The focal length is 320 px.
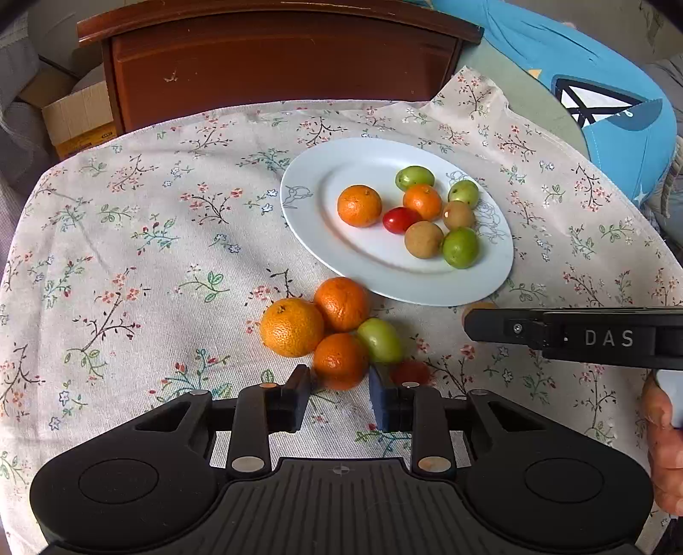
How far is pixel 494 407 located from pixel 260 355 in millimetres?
127

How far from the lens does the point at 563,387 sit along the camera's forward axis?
185 mm

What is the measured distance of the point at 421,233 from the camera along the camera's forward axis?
21.3 cm

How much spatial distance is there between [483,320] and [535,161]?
0.291 metres

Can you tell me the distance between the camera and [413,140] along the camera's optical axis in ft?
1.077

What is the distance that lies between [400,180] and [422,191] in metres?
0.028

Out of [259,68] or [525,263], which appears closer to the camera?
[525,263]

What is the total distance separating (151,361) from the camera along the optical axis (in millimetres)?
157

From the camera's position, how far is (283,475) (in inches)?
2.19

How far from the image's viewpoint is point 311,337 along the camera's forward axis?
16.2 cm

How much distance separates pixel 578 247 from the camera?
0.291 m

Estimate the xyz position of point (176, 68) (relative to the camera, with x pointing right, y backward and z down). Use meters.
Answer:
(-0.171, -0.234, -0.233)

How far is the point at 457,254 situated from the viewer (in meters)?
0.215

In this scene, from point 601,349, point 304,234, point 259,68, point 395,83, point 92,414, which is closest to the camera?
point 601,349

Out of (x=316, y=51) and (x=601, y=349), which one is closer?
(x=601, y=349)

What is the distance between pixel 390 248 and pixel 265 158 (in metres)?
0.148

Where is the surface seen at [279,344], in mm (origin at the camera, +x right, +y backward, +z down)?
(-32, -159, 26)

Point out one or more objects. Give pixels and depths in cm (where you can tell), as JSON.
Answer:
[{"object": "dark wooden cabinet", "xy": [277, 55], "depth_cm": 27.3}, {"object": "green fruit", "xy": [380, 340], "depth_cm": 17.1}, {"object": "cardboard box", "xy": [76, 119]}, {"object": "red tomato", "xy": [412, 372], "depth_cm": 16.3}, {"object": "white plate", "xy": [324, 238], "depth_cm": 21.7}]
